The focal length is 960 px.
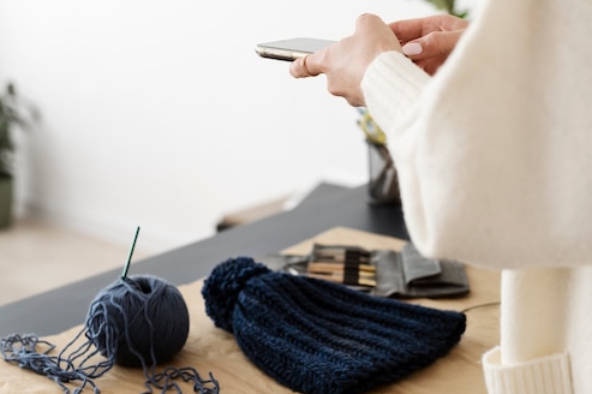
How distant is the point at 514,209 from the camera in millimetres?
635

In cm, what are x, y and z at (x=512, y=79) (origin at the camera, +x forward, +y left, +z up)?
(63, -14, 8)

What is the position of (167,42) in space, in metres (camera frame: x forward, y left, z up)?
(3.19, 0.43, 0.51)

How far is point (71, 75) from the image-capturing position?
363 cm

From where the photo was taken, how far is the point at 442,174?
638 mm

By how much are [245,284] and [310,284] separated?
0.27 feet

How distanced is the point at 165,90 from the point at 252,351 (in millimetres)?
2241

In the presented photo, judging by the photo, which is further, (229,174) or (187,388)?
(229,174)

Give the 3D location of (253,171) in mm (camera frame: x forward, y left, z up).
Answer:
(3045, 133, 82)

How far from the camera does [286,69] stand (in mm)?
2801

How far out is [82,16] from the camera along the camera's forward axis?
3495 millimetres

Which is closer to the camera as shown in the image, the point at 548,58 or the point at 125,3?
the point at 548,58

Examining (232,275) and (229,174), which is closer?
(232,275)

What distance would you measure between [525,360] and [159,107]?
2673 millimetres

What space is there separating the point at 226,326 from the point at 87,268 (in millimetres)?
2354

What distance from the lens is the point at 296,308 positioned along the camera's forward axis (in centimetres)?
118

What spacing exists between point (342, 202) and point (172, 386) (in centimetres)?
78

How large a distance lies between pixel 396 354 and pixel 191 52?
2.17 meters

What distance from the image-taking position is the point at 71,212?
12.6 feet

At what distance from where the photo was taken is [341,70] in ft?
2.69

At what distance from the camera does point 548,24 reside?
619mm

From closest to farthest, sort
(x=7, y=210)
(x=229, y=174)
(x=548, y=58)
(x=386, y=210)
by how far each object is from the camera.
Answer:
(x=548, y=58) → (x=386, y=210) → (x=229, y=174) → (x=7, y=210)

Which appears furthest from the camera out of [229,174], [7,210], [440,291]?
[7,210]
